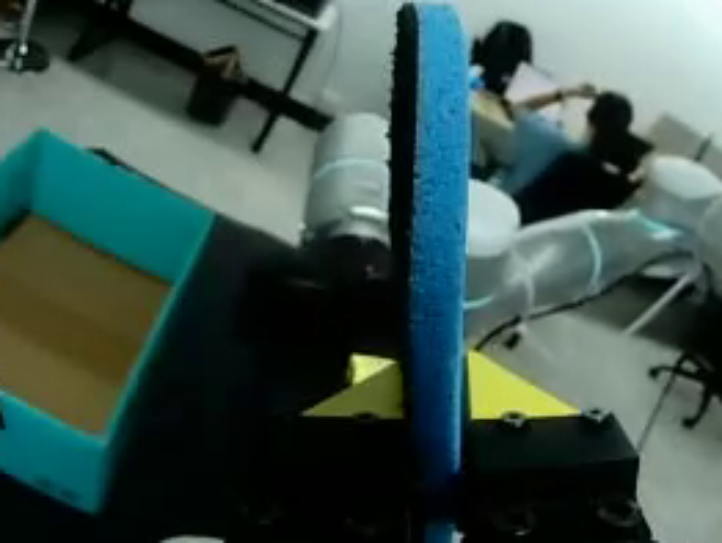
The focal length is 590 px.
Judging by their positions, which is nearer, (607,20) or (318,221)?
(318,221)

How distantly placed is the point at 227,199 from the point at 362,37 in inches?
49.29

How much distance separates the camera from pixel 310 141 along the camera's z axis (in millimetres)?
3318

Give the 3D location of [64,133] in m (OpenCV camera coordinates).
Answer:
(-1.287, -0.511, 2.222)

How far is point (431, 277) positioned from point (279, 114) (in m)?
3.412

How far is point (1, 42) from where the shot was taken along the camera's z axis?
233.7 centimetres

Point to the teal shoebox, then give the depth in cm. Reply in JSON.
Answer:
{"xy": [37, 343], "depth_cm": 64.9}

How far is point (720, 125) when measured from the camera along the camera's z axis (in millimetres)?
3154

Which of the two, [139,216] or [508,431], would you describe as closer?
[508,431]

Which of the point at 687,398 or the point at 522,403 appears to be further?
the point at 687,398

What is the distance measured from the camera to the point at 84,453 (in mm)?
462

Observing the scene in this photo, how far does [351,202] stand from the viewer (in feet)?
1.510

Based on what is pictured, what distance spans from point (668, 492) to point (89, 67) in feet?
11.261

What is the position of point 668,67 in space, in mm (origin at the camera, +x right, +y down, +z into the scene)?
(1837, -1168, 2973)

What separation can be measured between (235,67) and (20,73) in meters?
1.110

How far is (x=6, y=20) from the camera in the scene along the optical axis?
2.573m

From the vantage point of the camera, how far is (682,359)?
117.97 inches

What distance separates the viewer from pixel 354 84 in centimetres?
317.5
